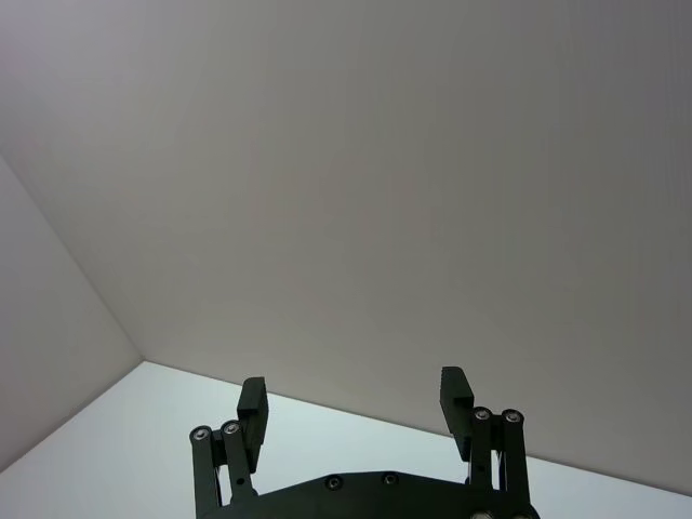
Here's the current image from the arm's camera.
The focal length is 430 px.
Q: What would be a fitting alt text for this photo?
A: A black two-fingered gripper is held open in front of plain, pale surfaces that meet at a corner.
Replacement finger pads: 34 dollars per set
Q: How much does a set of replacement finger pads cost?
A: 34 dollars
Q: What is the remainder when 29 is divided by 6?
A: 5
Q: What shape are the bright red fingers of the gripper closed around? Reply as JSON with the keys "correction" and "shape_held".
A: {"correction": "The gripper's fingers are black, not red, and they are open with nothing between them.", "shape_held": null}
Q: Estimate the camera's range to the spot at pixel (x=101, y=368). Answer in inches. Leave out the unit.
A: 30.0
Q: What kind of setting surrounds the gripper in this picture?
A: Plain, pale surfaces meeting at a corner
